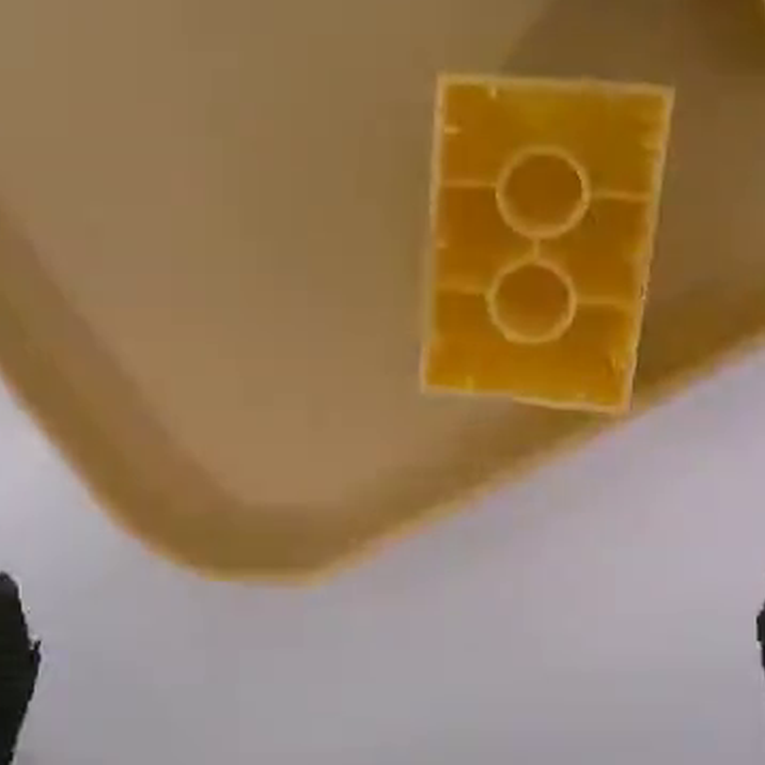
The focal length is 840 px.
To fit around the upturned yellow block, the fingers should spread 3.3 centimeters.
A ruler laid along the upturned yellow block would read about 4.8 centimeters.
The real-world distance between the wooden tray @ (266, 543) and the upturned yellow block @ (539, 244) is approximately 8.8 centimeters.
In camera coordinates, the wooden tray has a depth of 17.1 centimeters.
